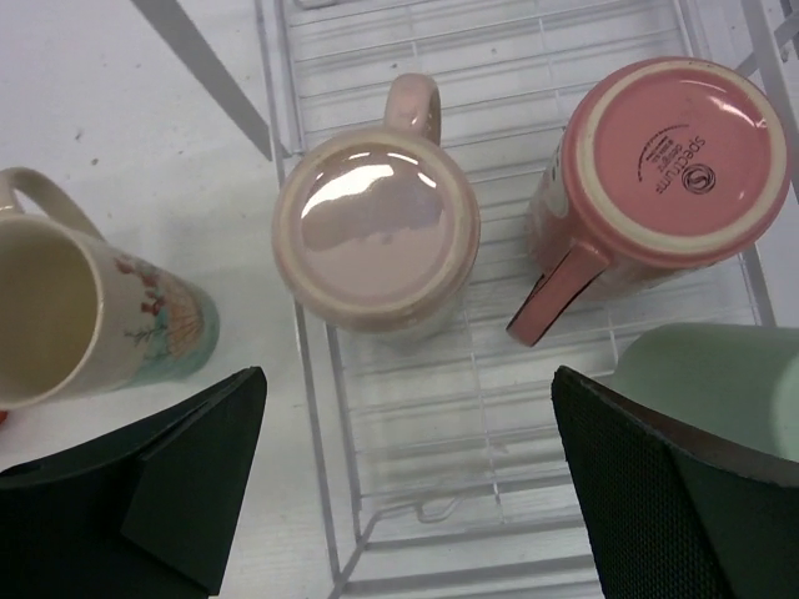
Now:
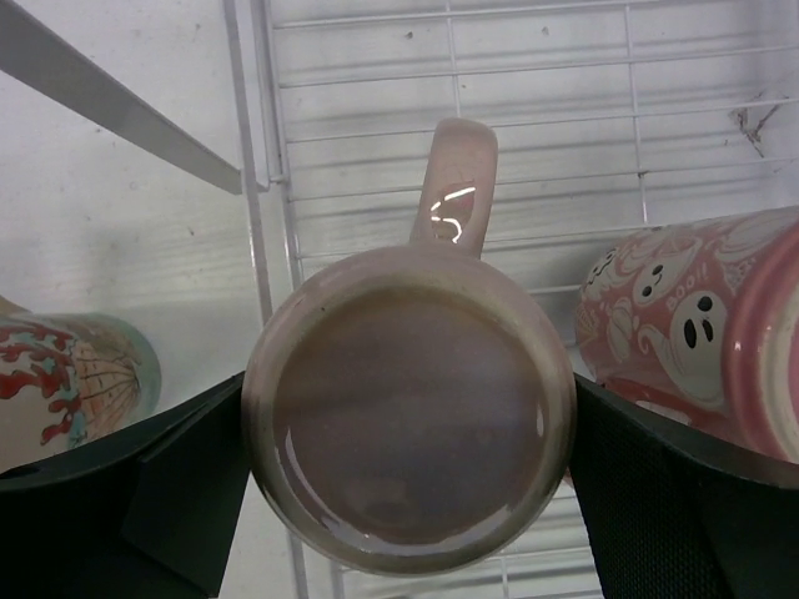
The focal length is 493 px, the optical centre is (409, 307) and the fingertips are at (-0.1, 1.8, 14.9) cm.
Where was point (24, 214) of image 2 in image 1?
[129, 212]
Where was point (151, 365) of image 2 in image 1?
[213, 316]
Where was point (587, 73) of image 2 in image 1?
[525, 73]
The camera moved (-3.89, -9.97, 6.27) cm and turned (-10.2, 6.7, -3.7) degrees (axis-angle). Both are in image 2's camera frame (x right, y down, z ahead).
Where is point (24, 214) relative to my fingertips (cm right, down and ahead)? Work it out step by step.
Same point in image 1: (129, 212)
Lens distortion: small
Corrected for the turn = (129, 212) rotated by (10.2, -6.7, 3.7) degrees = (38, 82)
Parallax in y = 82 − 214 = -132 px
Pixels from centre = 82 − 307 = -225 px
Depth = (focal length × move down − pixels from centre × move ahead) ÷ parallax = (493 × (-9.97) − (-225) × 6.27) ÷ (-132) = (-4915.21 − (-1410.75)) ÷ (-132) = -3504.46 ÷ (-132) = 26.5 cm
Right of the camera ≈ -21.0 cm
Down from the camera ≈ -5.1 cm
From the fingertips = (right, down, depth) − fingertips = (-21.0, -5.1, 26.5) − (-0.1, 1.8, 14.9) = (-20.9, -6.9, 11.6) cm
Between the fingers? no
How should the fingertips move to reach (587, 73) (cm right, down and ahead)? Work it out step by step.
Same point in image 1: (525, 73)
Lens distortion: small
Corrected for the turn = (525, 73) rotated by (10.2, -6.7, 3.7) degrees = (493, -31)
Parallax in y = -31 − 73 = -104 px
Pixels from centre = -31 − 307 = -338 px
Depth = (focal length × move down − pixels from centre × move ahead) ÷ parallax = (493 × (-9.97) − (-338) × 6.27) ÷ (-104) = (-4915.21 − (-2119.26)) ÷ (-104) = -2795.95 ÷ (-104) = 26.9 cm
Right of the camera ≈ 9.8 cm
Down from the camera ≈ -13.0 cm
From the fingertips = (right, down, depth) − fingertips = (9.8, -13.0, 26.9) − (-0.1, 1.8, 14.9) = (9.9, -14.8, 12.0) cm
Between the fingers? no
